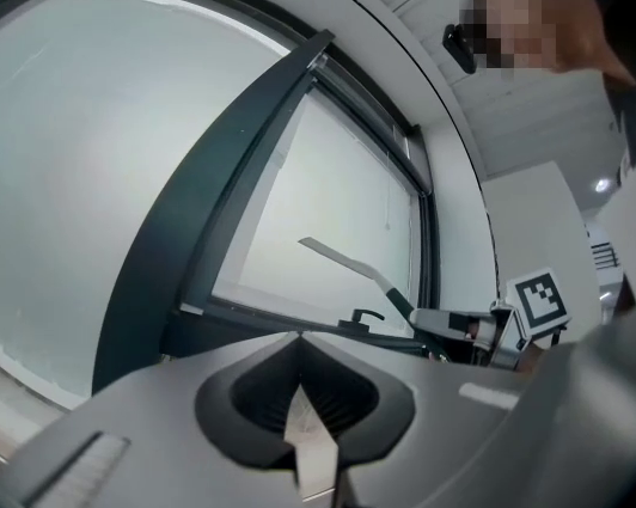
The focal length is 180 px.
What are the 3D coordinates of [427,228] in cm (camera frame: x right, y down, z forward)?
(52.7, -11.7, 80.4)

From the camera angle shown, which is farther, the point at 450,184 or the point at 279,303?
the point at 450,184

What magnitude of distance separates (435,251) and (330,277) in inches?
23.50

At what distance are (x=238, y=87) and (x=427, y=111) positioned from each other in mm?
1355

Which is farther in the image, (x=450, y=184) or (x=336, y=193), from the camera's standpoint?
(x=450, y=184)

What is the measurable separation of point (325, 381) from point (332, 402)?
12 mm

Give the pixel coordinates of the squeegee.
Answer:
[338,259]

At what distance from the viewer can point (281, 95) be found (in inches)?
12.67

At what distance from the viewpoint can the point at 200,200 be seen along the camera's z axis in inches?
8.10

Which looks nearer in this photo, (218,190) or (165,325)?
(165,325)

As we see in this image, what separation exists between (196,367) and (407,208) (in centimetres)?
101.3

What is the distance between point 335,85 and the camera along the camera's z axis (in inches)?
19.41

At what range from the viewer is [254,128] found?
0.270 meters

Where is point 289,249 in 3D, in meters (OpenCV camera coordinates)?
(-0.065, -0.011, 0.416)

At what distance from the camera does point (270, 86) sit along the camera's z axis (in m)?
0.306

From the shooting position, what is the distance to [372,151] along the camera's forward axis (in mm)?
725

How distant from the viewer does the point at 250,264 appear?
0.351m

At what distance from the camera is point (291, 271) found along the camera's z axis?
40.9 centimetres
